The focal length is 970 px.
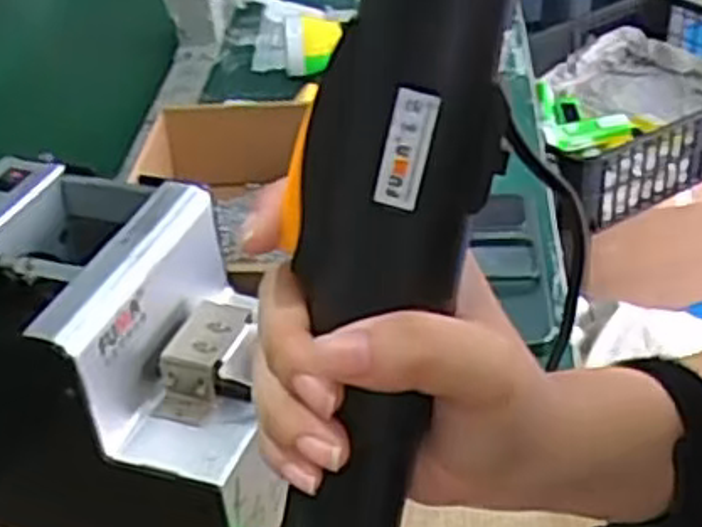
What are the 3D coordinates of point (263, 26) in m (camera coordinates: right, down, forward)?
(-0.085, -0.232, 0.954)

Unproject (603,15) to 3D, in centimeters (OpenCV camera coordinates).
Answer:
(45.6, -44.5, 173.5)

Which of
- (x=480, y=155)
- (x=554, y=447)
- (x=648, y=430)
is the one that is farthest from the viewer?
(x=648, y=430)

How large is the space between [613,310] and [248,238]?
117.1 centimetres

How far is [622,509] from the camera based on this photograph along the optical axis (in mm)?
334

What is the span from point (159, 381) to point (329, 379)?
0.212 meters

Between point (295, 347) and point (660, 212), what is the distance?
1336 mm

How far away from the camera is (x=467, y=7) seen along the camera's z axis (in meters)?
0.230

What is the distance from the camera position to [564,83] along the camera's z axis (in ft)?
5.713

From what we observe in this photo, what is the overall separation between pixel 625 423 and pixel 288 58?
0.622 metres

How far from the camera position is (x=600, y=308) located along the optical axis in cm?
135.8

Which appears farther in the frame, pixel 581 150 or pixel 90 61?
pixel 581 150

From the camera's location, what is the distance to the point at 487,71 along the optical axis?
23.9 centimetres

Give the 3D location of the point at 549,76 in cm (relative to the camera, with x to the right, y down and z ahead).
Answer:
(35.2, -32.9, 170.2)

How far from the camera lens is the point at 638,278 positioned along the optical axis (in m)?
1.566

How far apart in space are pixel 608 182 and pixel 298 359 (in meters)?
1.200

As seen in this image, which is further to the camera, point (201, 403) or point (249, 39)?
point (249, 39)

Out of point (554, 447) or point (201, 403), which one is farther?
point (201, 403)

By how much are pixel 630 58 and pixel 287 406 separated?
166.1 centimetres

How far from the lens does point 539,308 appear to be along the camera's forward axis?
600 mm

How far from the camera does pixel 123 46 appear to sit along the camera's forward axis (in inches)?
48.97

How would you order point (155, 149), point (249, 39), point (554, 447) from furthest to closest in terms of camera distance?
point (249, 39), point (155, 149), point (554, 447)

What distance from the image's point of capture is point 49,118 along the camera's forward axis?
139.2 cm
